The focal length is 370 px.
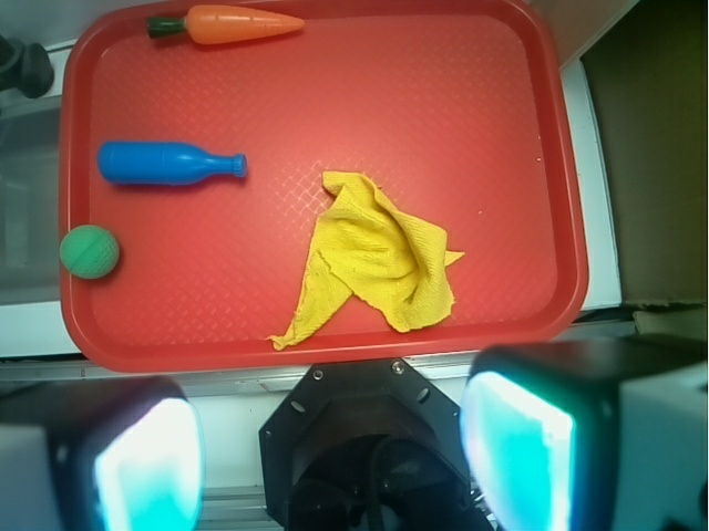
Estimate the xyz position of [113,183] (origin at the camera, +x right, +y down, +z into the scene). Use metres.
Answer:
(-0.170, -0.067, 0.270)

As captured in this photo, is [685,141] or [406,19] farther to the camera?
[406,19]

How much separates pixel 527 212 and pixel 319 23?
0.229m

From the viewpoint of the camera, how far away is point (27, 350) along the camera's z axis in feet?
0.930

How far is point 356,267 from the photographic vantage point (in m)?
0.268

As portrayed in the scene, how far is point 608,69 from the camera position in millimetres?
270

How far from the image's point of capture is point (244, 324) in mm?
279

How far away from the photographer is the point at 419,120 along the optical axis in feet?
0.946

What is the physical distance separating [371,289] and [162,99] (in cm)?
22.7

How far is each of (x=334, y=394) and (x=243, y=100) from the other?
0.781 feet

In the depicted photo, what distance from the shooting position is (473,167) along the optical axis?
0.941 ft

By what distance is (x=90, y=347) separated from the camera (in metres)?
0.267

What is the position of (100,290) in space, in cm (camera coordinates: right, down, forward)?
(-18.6, 1.5, 27.9)

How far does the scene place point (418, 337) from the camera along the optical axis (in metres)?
0.268

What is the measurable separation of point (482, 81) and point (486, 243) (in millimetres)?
135

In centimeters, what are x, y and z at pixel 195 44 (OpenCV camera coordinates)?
(-11.7, -18.7, 29.0)

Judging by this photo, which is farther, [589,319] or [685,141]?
[589,319]

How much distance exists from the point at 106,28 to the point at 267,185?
192 mm

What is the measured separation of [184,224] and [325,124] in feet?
0.444

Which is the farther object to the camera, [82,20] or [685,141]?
[82,20]

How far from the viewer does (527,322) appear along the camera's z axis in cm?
27.5
